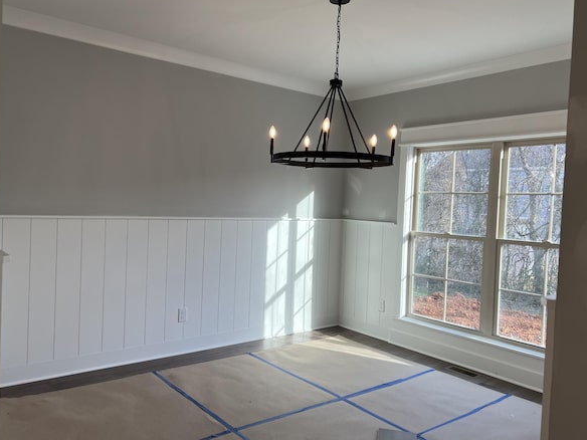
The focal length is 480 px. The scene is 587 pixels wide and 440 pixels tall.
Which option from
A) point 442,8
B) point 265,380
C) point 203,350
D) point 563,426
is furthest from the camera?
point 203,350

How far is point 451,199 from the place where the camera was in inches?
172

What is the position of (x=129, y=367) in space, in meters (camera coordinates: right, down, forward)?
(-1.29, 1.15, 3.73)

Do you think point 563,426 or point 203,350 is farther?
point 203,350

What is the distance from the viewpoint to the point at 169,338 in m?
4.04

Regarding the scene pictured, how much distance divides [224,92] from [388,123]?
165 centimetres

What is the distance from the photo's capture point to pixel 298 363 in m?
4.00

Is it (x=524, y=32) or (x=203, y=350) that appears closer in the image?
(x=524, y=32)

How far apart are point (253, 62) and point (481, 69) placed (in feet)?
6.35

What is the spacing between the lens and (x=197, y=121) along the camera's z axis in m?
4.11

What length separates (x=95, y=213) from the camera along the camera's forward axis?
363 cm

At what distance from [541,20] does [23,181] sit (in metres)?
3.60

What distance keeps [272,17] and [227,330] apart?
2692 millimetres

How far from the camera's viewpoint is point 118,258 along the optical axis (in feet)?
12.2

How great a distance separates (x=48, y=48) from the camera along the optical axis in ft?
11.0

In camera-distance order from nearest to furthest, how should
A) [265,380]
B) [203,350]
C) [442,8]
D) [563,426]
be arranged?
1. [563,426]
2. [442,8]
3. [265,380]
4. [203,350]

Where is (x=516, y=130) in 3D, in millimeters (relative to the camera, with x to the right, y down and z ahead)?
(1743, -705, 3788)

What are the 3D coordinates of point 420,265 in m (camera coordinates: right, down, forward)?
(1.21, 0.44, 4.62)

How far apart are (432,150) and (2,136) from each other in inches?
139

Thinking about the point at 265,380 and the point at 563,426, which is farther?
the point at 265,380

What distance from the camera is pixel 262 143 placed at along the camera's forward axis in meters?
4.57

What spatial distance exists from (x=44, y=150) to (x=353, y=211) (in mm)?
3033

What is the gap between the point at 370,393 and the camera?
135 inches
